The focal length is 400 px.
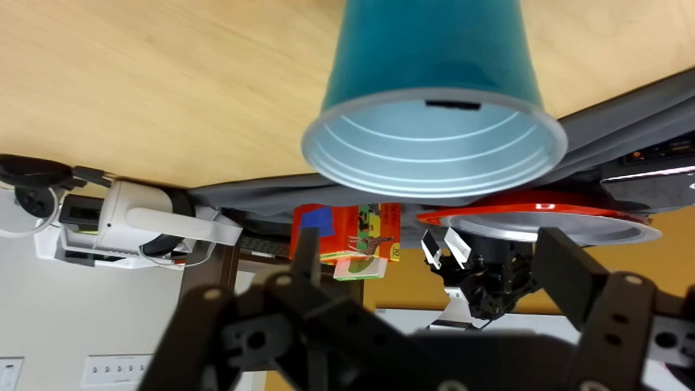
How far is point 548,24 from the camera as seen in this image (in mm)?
255

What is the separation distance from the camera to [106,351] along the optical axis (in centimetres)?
168.0

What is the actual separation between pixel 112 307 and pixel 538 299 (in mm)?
1722

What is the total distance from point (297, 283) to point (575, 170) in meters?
0.385

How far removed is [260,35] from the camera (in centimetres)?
27.8

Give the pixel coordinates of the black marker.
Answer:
(452,104)

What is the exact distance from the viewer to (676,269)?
106.7 cm

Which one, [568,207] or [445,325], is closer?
[568,207]

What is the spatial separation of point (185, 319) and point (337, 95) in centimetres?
8.5

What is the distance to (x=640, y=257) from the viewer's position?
110.7cm

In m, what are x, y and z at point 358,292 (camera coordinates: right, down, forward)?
(0.015, 0.204, 0.844)

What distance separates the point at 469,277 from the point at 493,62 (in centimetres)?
56.2

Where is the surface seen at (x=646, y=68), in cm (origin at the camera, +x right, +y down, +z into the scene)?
(21.8, -9.4, 29.3)

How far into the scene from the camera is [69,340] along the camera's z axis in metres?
1.596

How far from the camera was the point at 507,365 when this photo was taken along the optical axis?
8.6cm

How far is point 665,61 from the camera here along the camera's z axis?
0.284 m

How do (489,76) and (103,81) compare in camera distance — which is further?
(103,81)

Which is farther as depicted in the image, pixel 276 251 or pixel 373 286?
pixel 373 286
